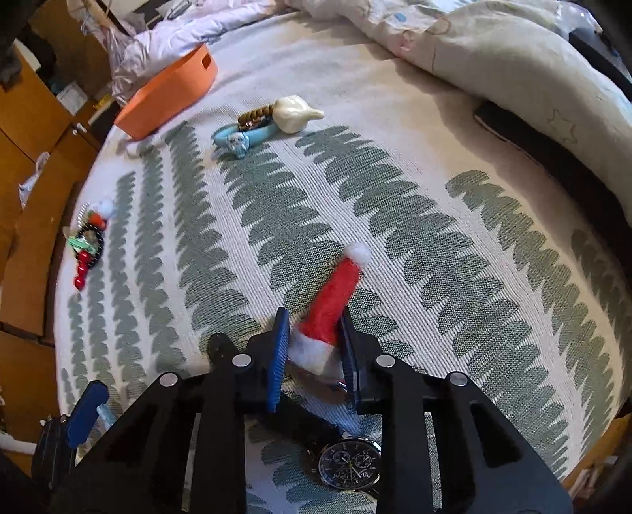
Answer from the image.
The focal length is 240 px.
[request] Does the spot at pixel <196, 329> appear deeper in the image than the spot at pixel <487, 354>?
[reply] Yes
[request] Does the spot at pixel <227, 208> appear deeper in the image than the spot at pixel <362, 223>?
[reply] Yes
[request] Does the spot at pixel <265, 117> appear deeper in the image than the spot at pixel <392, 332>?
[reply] Yes
